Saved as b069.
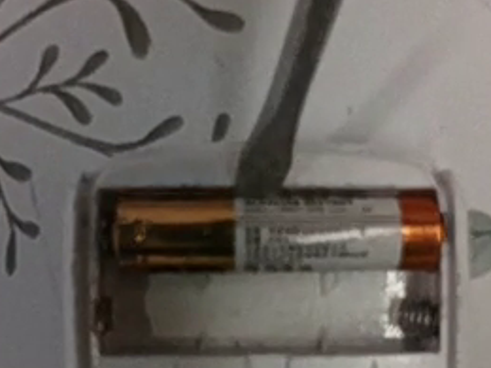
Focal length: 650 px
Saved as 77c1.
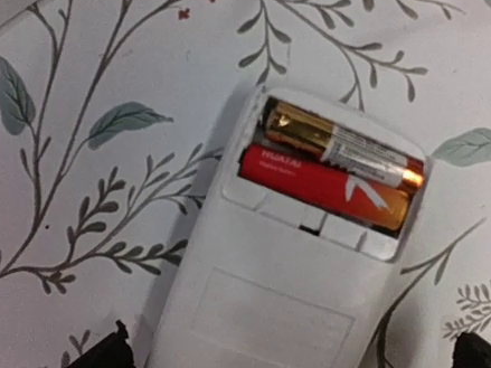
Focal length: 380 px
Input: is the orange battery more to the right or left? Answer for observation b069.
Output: Left
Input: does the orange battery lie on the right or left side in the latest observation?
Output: Right
